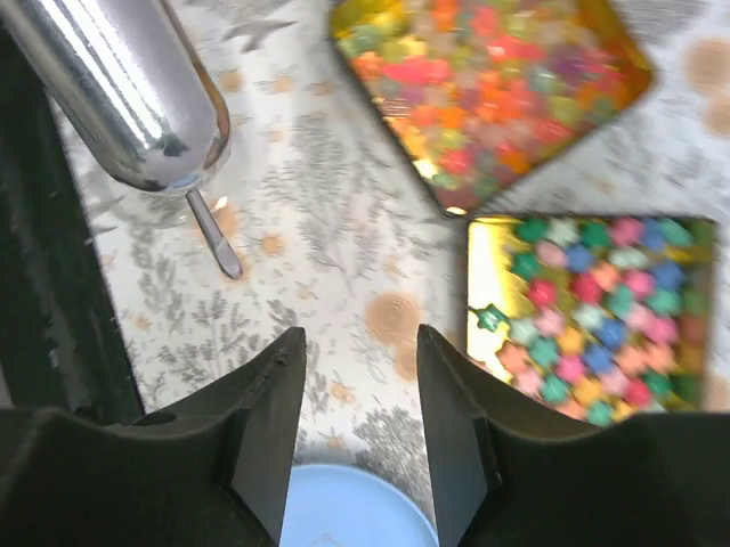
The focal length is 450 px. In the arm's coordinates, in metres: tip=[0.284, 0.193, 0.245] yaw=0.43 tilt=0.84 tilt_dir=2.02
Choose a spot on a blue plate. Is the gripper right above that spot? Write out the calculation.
Blue plate: at (340, 506)
Going straight down, the gripper lands at: (369, 291)
Error right in the picture ~ -0.025 m
Error up in the picture ~ -0.189 m
Picture right, in the arm's axes = (cos(yaw), sin(yaw)) = (cos(0.43), sin(0.43)) = (0.909, 0.417)
Picture up, in the arm's axes = (-sin(yaw), cos(yaw)) = (-0.417, 0.909)
Move = error right * picture right + error up * picture up = -0.025 * (0.909, 0.417) + (-0.189) * (-0.417, 0.909) = (0.056, -0.182) m
New position = tip + move = (0.284, 0.193) + (0.056, -0.182) = (0.340, 0.011) m
Length of the move = sqrt(0.056**2 + (-0.182)**2) = 0.190 m
Lined up (within 0.02 m)? 0.190 >= 0.02, so no
